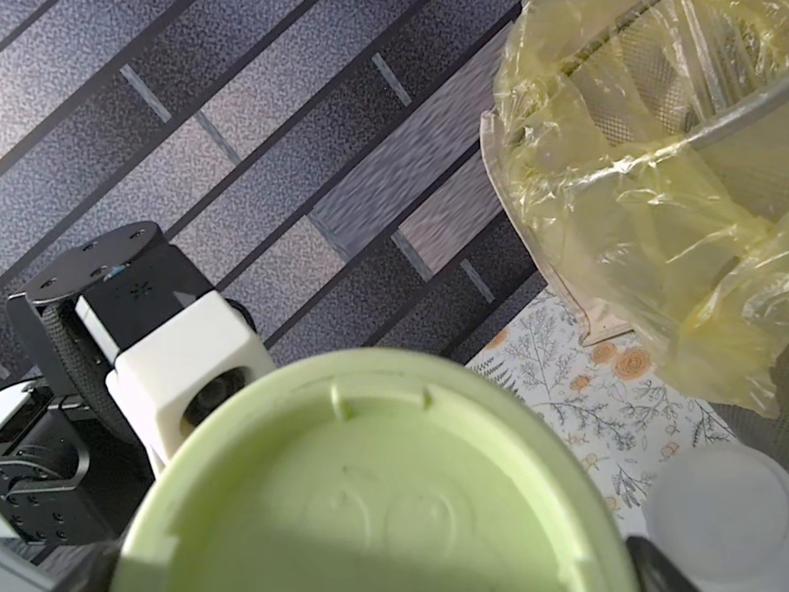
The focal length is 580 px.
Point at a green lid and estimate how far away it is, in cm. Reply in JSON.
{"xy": [375, 589], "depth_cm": 8.6}
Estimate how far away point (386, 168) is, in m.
0.74
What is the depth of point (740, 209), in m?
0.25
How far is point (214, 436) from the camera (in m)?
0.09
